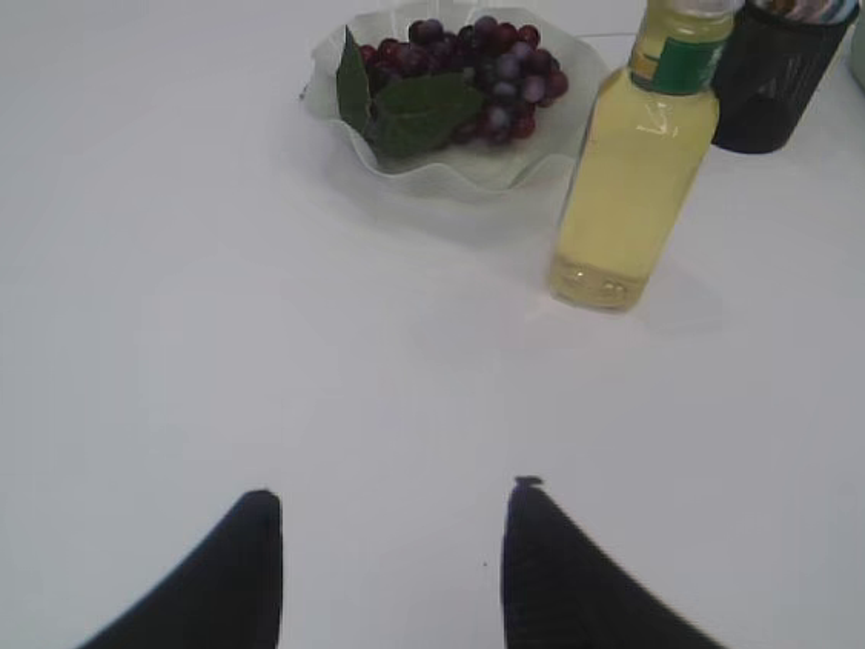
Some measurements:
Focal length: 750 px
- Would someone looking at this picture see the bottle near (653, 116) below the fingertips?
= no
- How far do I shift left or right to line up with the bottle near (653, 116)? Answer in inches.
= right by 5.0
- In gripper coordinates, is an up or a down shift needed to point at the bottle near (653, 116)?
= up
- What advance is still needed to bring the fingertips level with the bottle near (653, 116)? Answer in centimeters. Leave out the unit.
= 27.9
